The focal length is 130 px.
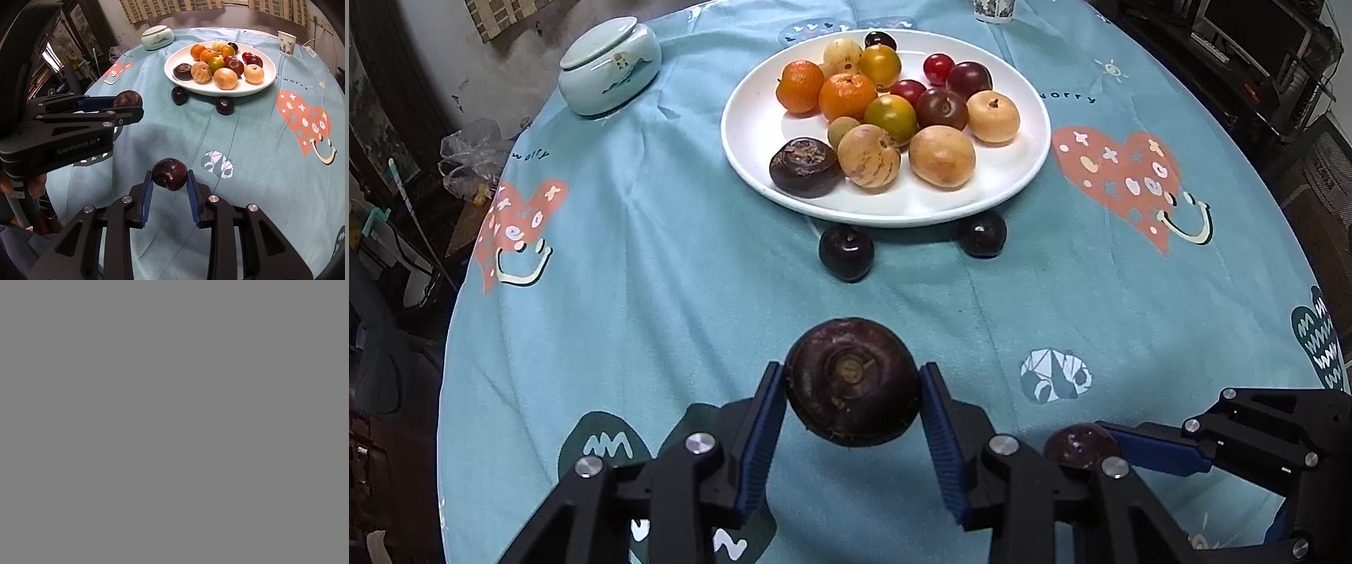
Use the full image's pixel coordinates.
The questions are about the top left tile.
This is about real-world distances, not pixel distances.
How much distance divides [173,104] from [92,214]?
0.742 feet

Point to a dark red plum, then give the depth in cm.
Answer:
[169,174], 11.5 cm

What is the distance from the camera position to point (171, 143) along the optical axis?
20.4 cm

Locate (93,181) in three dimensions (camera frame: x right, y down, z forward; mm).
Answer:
(-145, 75, 208)

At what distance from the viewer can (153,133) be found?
22.4 centimetres

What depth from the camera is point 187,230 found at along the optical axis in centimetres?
13.3

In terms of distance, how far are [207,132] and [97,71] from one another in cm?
189.2

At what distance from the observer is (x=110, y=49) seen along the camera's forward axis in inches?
35.27

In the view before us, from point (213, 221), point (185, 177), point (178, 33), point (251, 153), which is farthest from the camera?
point (178, 33)

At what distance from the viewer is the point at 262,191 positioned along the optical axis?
13.0 cm

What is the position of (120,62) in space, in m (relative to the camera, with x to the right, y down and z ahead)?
(-0.206, -0.319, 0.441)

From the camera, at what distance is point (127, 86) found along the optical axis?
12.88 inches

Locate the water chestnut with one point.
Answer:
(127,98)

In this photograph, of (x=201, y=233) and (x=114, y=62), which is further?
(x=114, y=62)

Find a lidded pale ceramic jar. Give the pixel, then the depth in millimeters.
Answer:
(157, 38), 387 millimeters

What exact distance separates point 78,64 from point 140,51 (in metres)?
2.007

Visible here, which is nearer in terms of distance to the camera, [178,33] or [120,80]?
[120,80]

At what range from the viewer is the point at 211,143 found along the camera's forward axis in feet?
0.608

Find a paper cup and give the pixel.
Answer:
[286, 43]

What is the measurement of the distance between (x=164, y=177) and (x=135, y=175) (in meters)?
0.096

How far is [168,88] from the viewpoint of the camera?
27.3 centimetres
